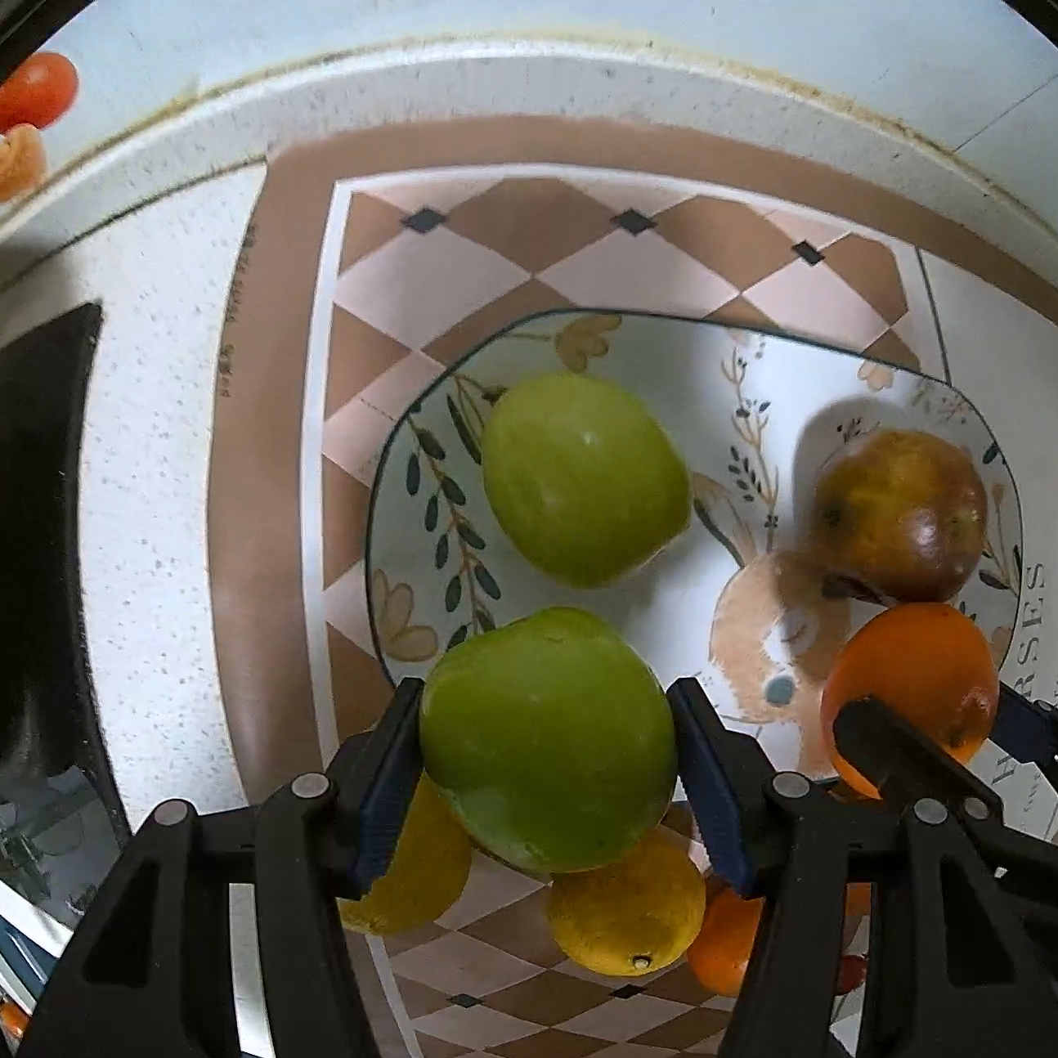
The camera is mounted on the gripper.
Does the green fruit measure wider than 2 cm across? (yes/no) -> yes
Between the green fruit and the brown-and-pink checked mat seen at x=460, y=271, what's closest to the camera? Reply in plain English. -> The green fruit is closer.
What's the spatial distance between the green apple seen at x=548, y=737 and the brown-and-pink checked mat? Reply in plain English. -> ~16.1 cm
